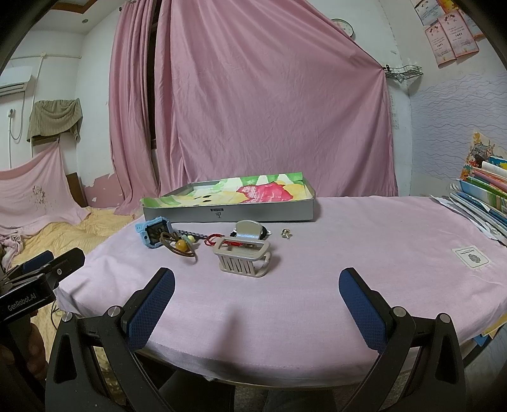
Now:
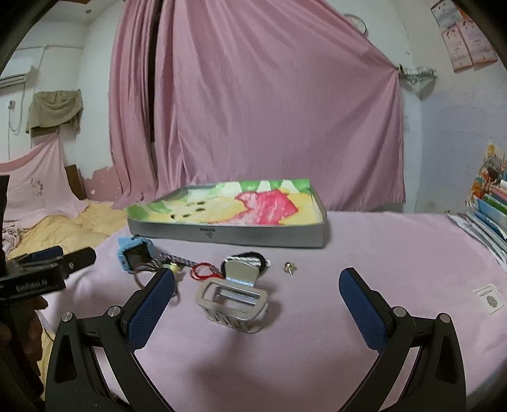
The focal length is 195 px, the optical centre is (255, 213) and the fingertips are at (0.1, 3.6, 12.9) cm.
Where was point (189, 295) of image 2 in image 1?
[205, 256]
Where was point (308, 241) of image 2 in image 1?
[301, 215]
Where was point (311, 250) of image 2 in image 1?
[303, 222]
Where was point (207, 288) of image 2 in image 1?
[222, 244]
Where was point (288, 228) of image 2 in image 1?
[283, 204]
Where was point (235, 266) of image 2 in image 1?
[243, 224]
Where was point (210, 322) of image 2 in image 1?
[224, 273]
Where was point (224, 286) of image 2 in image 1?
[235, 240]
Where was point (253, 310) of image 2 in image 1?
[259, 252]
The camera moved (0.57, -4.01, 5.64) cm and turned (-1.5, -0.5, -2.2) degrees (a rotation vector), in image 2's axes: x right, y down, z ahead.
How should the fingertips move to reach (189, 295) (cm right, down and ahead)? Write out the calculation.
Same point in image 1: (205, 256)
Lens distortion: too large to triangulate
Estimated depth ≈ 18.8 cm
Right of the camera ≈ -7.0 cm
Down from the camera ≈ 8.7 cm
From the fingertips = (right, down, depth) - fingertips = (-7.0, 8.7, 18.8) - (0.1, 3.6, 12.9) = (-7.1, 5.1, 5.9) cm
Between the fingers? no
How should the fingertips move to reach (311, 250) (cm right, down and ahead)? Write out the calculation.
Same point in image 1: (303, 222)
Lens distortion: small
With the camera's turn undone = (303, 222) rotated by (1.5, 0.5, 2.2) degrees = (304, 219)
Parallax in y = 219 - 250 = -31 px
Pixels from centre = 219 - 213 = 6 px
Depth = (focal length * move down - pixels from centre * move ahead) / parallax = (195 * (-4.01) - 6 * 5.64) / (-31) = (-781.95 - 33.84) / (-31) = -815.79 / (-31) = 26.3 cm
Right of the camera ≈ 7.9 cm
Down from the camera ≈ 5.1 cm
From the fingertips = (right, down, depth) - fingertips = (7.9, 5.1, 26.3) - (0.1, 3.6, 12.9) = (7.8, 1.5, 13.4) cm
Between the fingers? no
